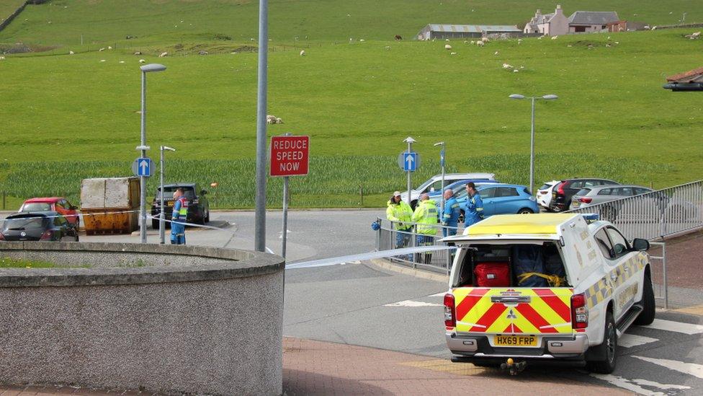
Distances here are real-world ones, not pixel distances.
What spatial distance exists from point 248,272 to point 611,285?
5771 millimetres

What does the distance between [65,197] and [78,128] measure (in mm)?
23997

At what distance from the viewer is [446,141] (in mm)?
64562

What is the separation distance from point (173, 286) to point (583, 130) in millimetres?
63374

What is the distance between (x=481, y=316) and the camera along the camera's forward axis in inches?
433

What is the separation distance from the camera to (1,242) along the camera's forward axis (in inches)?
470

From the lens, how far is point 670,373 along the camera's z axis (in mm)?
11297

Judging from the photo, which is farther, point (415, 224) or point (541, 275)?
point (415, 224)

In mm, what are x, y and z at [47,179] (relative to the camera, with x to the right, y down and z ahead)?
(-17858, -1057, 52562)

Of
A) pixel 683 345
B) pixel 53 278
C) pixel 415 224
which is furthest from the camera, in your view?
pixel 415 224

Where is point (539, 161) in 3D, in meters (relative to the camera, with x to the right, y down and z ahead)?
(12.01, -2.34, 57.09)

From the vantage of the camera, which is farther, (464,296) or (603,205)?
(603,205)

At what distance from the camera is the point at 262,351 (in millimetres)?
8461

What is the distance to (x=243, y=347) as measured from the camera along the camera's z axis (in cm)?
823

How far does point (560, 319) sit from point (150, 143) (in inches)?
2247

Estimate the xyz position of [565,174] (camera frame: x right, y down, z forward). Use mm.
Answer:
(12799, -1377, 53500)

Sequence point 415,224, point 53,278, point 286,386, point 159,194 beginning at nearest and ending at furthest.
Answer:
point 53,278, point 286,386, point 415,224, point 159,194

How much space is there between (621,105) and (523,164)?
24.3 meters

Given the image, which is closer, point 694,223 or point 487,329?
point 487,329

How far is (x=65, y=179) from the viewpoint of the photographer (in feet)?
172

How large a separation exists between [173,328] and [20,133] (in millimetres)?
64567

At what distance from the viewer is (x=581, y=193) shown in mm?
34906

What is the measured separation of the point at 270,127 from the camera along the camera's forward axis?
68.8 m
